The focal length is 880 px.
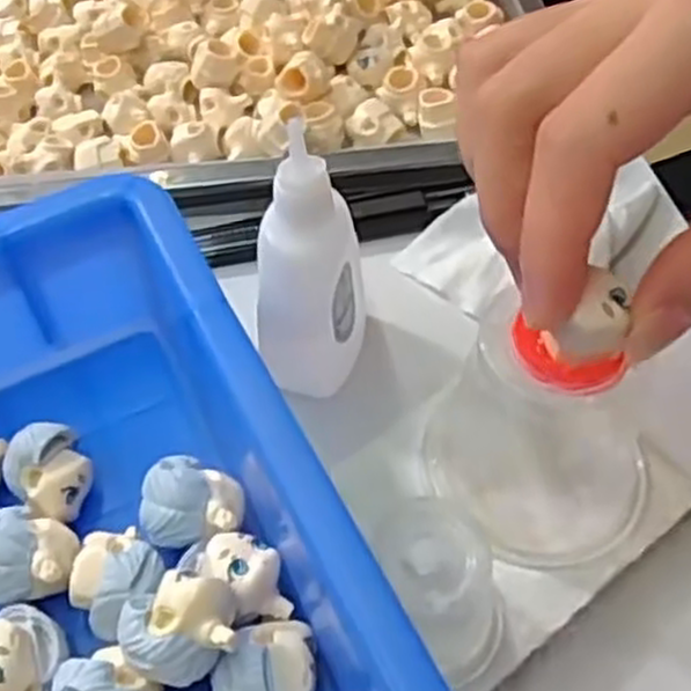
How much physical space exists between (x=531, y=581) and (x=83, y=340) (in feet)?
0.508

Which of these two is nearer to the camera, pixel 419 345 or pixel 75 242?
pixel 75 242

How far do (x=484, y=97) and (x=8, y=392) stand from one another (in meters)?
0.183

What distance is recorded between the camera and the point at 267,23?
1.181ft

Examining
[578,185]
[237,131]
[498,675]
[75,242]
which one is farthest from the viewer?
[237,131]

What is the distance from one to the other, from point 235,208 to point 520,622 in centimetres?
17.5

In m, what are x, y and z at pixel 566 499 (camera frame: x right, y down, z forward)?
(0.059, 0.040, 0.258)

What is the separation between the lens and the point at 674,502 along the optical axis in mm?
257

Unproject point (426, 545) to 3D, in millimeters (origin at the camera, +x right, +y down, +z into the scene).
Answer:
(18, 45, 217)

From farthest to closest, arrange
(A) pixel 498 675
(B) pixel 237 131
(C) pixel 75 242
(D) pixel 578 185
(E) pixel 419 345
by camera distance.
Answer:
(B) pixel 237 131 > (E) pixel 419 345 > (C) pixel 75 242 > (A) pixel 498 675 > (D) pixel 578 185

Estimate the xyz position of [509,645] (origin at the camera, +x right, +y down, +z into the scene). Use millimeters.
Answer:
(39, 72, 237)

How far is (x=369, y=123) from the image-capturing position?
0.342 meters

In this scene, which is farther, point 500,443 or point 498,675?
point 500,443

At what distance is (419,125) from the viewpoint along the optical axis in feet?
1.160

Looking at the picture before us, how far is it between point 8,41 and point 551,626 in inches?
12.59

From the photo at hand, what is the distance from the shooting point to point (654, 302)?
200 millimetres

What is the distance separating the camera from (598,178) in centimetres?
18.2

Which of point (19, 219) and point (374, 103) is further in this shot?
point (374, 103)

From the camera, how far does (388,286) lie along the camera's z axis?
31.5cm

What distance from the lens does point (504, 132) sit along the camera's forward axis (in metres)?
0.194

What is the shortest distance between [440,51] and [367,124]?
5.1 cm

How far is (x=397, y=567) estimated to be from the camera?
213mm

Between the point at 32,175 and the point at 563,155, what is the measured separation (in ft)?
0.724
